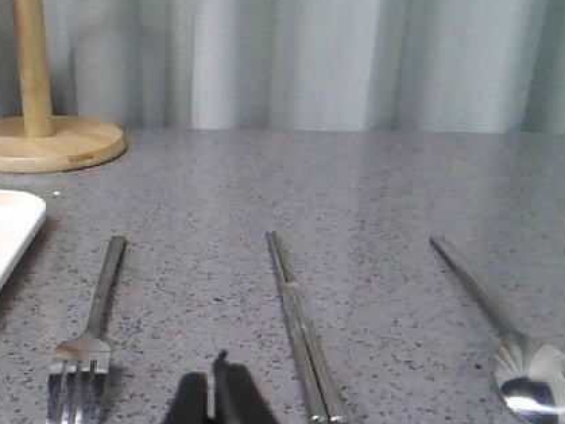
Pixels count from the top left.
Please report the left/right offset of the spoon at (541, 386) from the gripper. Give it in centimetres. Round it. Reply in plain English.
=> The left/right gap between the gripper fingers and the spoon at (541, 386) measures 14 centimetres to the right.
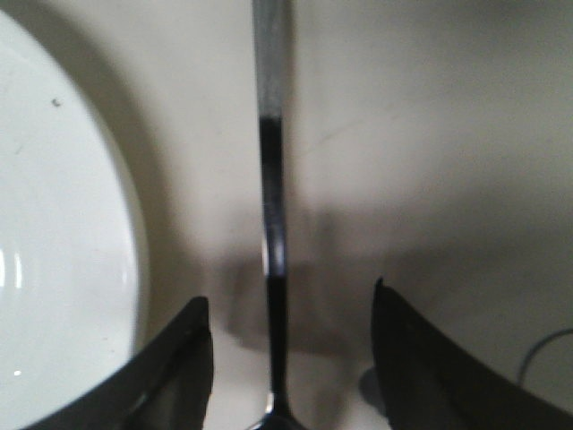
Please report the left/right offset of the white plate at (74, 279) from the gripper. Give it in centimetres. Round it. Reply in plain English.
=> The left/right gap between the gripper fingers and the white plate at (74, 279) measures 7 centimetres to the left.
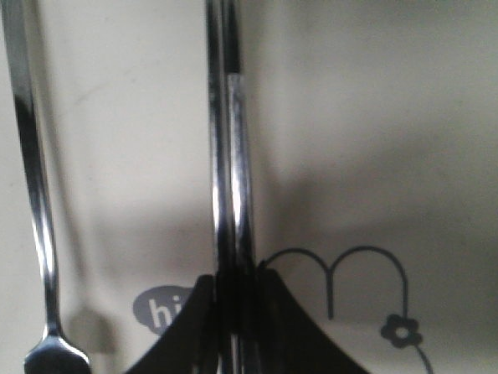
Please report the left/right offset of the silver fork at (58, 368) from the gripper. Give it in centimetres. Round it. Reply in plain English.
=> The left/right gap between the gripper fingers and the silver fork at (58, 368) measures 6 centimetres to the left.
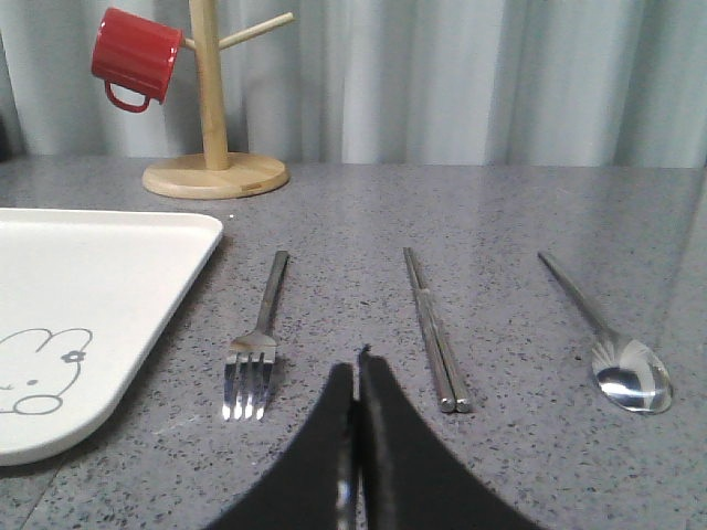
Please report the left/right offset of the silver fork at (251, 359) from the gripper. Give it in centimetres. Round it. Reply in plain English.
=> The left/right gap between the gripper fingers and the silver fork at (251, 359) measures 5 centimetres to the left.
